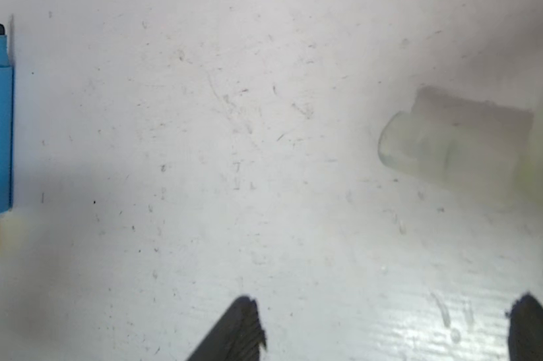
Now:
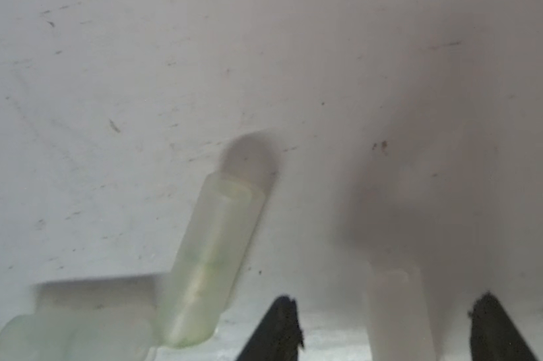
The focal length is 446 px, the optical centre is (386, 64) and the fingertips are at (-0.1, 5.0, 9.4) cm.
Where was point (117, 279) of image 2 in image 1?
[473, 102]
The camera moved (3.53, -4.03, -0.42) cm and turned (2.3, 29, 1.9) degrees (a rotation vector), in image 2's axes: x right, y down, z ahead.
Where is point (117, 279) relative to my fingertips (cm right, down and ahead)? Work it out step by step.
Match in image 1: (473, 102)
Lens distortion: small
Corrected for the turn = (473, 102) rotated by (-2.3, -29, -1.9) degrees = (243, 123)
Disparity in y = 123 - 279 = -156 px
Pixels from centre = 123 - 64 = 59 px
Depth = (focal length × move down - pixels from centre × move ahead) / disparity = (446 × (-4.03) - 59 × (-0.42)) / (-156) = (-1797.38 - (-24.78)) / (-156) = -1772.6 / (-156) = 11.4 cm
Right of the camera ≈ -6.9 cm
Down from the camera ≈ 5.2 cm
Offset = (right, down, depth) - fingertips = (-6.9, 5.2, 11.4) - (-0.1, 5.0, 9.4) = (-6.8, 0.2, 2.0) cm
Would the fingertips close on that exact spot? no
